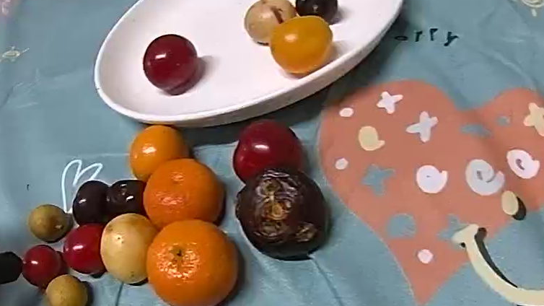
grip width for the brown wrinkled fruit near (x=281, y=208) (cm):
4.2
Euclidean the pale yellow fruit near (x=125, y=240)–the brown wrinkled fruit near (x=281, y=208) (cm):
8.6
